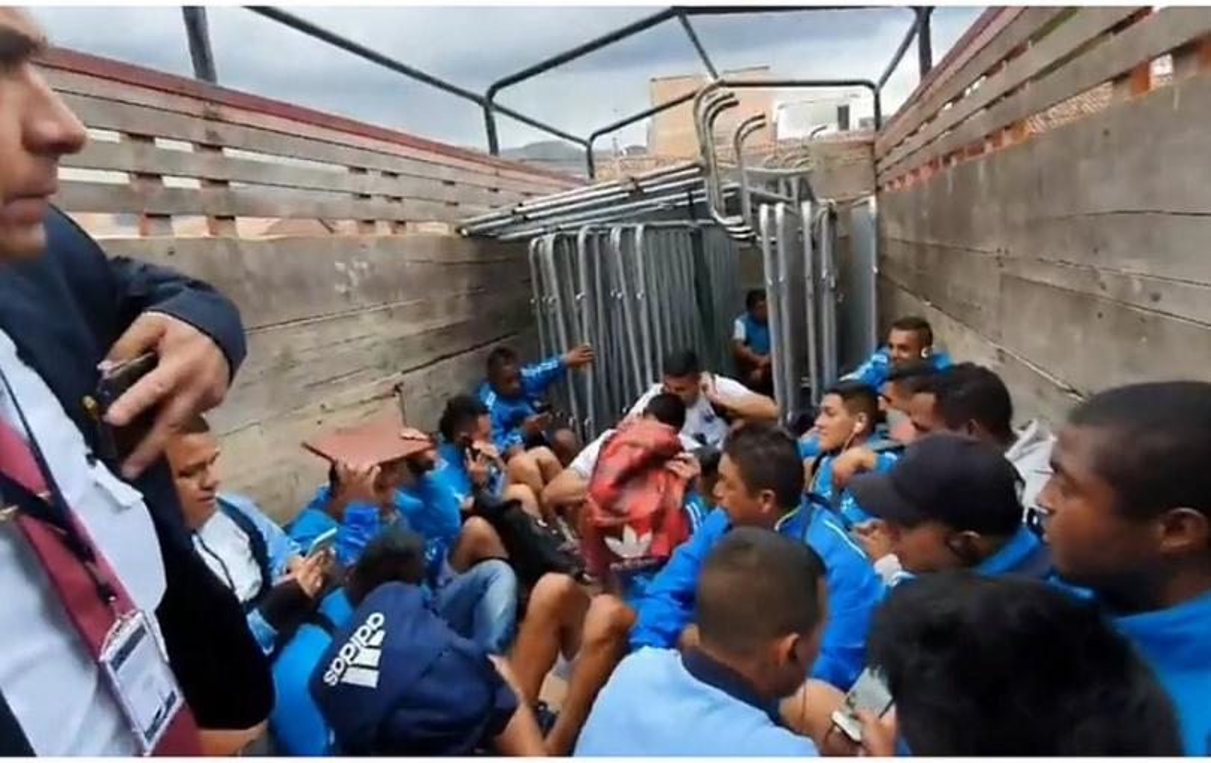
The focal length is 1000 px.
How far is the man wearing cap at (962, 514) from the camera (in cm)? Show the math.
Edges: (847, 484), (1052, 570)
Physical size ≈ 38.3 cm
Size in pixels = √((1052 - 847)² + (570 - 484)²) = 222 px
Depth = focal length × physical size / size in pixels = 1000 × 38.3 / 222 = 172.5 cm
